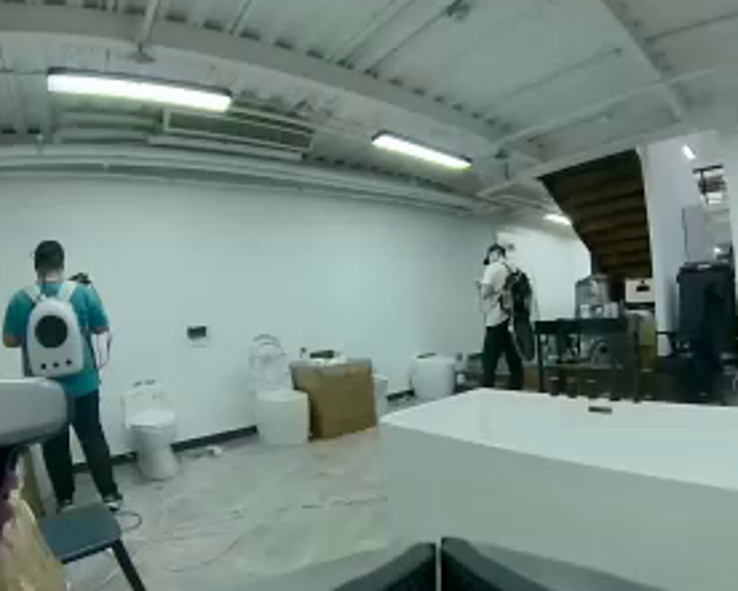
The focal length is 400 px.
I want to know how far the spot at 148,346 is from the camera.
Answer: roughly 11.1 feet
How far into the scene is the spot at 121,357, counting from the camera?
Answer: roughly 10.7 feet
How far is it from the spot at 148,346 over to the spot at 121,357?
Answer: roughly 0.8 feet
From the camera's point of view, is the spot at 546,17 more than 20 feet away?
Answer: no
